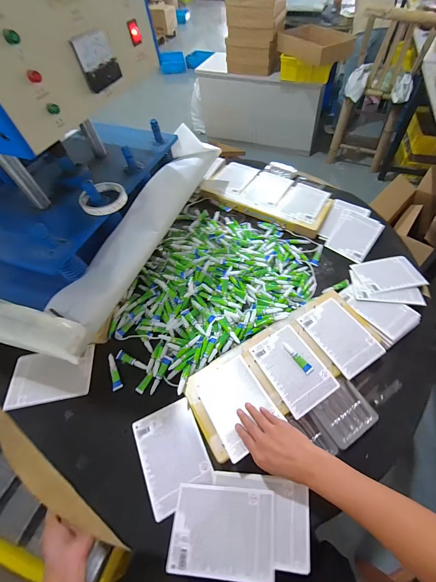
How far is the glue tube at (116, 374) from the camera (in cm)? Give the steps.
Opposite edges: (110, 353), (116, 391)
True span ≈ 8.6 cm
Span in pixels = √((116 - 110)² + (391 - 353)²) = 38 px
Focal length ≈ 260 px
Depth = focal length · true span / span in pixels = 260 · 8.6 / 38 = 58.8 cm
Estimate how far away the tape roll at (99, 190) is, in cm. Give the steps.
Opposite edges: (78, 198), (127, 198)
True span ≈ 10.5 cm
Span in pixels = 127 - 78 = 49 px
Depth = focal length · true span / span in pixels = 260 · 10.5 / 49 = 55.7 cm
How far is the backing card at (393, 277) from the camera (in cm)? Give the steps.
Opposite edges: (351, 282), (421, 273)
True span ≈ 19.5 cm
Span in pixels = √((421 - 351)² + (282 - 273)²) = 71 px
Depth = focal length · true span / span in pixels = 260 · 19.5 / 71 = 71.4 cm
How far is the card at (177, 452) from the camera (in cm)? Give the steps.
Opposite edges: (138, 420), (173, 514)
True span ≈ 19.1 cm
Span in pixels = √((173 - 138)² + (514 - 420)²) = 100 px
Depth = focal length · true span / span in pixels = 260 · 19.1 / 100 = 49.7 cm
